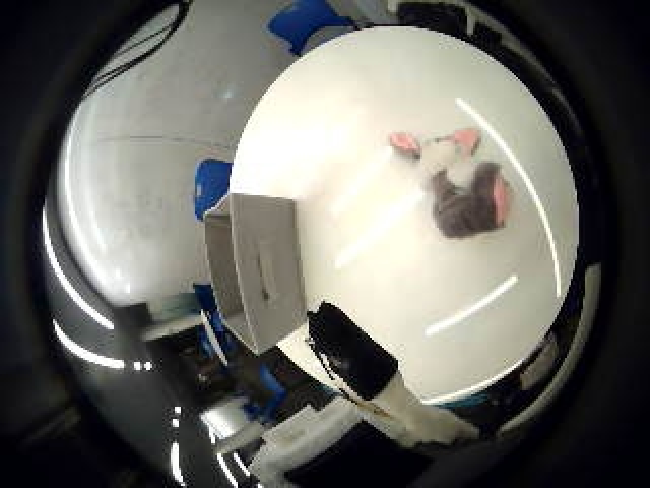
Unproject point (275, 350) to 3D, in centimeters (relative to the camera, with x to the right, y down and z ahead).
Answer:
(-75.5, 175.9, 204.7)

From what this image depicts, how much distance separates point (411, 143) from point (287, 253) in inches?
12.20

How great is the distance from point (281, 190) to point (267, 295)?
265mm

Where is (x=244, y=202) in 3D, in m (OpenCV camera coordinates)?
(-0.140, -0.069, 0.253)

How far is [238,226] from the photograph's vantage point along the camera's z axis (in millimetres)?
244

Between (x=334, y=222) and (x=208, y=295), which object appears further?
(x=208, y=295)

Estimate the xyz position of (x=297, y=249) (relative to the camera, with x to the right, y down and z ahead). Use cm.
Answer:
(-6.0, 2.1, 36.1)

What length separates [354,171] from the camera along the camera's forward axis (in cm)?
26.4

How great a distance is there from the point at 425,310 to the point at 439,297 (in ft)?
0.105

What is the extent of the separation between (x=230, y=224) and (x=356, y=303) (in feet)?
1.375

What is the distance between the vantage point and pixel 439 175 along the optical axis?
0.491ft

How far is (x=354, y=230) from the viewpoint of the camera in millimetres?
277

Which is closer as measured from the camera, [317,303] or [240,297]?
[317,303]

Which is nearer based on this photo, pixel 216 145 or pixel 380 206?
pixel 380 206

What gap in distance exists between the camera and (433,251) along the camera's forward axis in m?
0.199

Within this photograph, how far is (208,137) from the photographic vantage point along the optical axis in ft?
3.724

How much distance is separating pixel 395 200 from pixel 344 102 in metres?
0.238

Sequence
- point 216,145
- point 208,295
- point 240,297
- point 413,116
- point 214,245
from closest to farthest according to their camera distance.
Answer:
1. point 413,116
2. point 214,245
3. point 240,297
4. point 216,145
5. point 208,295

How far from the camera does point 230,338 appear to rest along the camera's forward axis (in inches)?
84.47

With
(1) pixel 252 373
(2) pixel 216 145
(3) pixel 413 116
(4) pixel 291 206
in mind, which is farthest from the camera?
(1) pixel 252 373

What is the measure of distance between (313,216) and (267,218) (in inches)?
3.90

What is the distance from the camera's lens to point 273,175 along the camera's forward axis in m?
0.404

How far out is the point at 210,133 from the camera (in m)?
1.116
